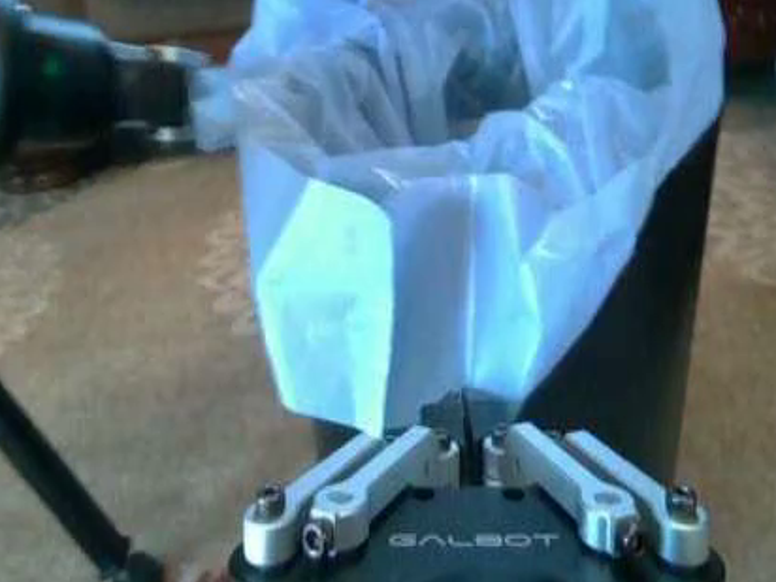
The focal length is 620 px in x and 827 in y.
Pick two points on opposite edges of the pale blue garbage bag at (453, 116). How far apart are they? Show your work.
Actual span ≈ 19.9 cm
Edges: (242, 162), (719, 60)
Span in pixels = √((719 − 242)² + (162 − 60)²) = 488 px
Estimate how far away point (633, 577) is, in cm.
11.8
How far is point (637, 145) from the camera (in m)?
0.236
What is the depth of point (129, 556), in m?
0.422
